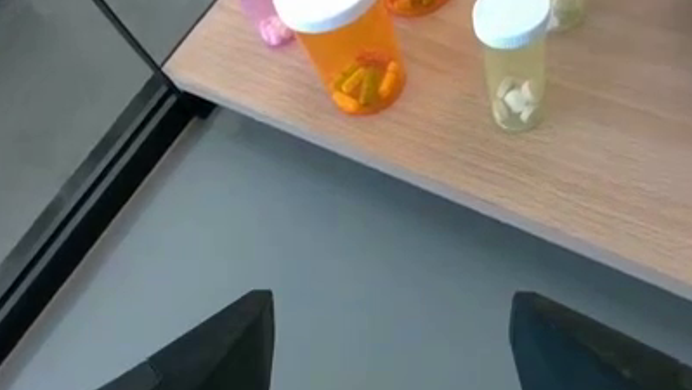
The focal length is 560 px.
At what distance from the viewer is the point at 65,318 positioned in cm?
32.6

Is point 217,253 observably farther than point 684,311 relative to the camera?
Yes

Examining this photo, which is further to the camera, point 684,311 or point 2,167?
point 2,167

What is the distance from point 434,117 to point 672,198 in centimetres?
10.2

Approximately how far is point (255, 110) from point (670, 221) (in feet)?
0.648

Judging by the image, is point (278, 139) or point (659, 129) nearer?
point (659, 129)

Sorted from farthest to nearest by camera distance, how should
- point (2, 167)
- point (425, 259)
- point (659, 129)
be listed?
1. point (2, 167)
2. point (425, 259)
3. point (659, 129)

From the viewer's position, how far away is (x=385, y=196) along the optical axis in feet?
0.983

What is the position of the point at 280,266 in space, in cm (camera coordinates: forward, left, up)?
(29.8, 3.5, -3.8)

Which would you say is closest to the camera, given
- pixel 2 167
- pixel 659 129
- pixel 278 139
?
pixel 659 129

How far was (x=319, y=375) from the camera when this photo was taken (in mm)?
263

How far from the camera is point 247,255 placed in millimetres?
308

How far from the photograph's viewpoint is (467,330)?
0.829 ft

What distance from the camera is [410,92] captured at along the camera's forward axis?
0.270 meters

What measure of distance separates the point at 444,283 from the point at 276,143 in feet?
0.451

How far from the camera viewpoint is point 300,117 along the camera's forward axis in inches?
11.18

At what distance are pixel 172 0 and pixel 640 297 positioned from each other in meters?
1.979

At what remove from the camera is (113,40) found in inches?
76.38

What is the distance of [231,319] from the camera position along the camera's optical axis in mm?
90

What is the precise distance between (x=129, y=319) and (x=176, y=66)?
0.149 m

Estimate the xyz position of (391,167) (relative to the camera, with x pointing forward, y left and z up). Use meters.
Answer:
(0.256, -0.020, 0.012)

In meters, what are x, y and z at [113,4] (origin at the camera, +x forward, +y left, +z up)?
(2.039, 0.841, 0.689)

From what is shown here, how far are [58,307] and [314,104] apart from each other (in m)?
0.199
